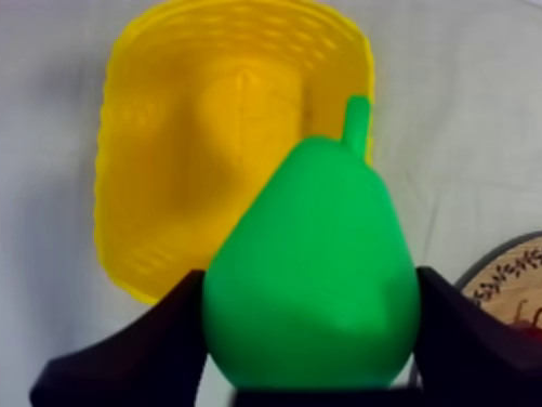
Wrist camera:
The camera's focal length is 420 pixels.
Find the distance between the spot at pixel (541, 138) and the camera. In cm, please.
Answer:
38.8 cm
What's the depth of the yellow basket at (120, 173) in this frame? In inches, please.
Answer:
11.9 in
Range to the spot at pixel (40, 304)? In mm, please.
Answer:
391 mm
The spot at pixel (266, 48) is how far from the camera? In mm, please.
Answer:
356 mm
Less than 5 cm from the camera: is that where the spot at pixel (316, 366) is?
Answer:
nope
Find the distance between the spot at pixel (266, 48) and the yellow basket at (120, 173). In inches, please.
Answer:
6.6 in
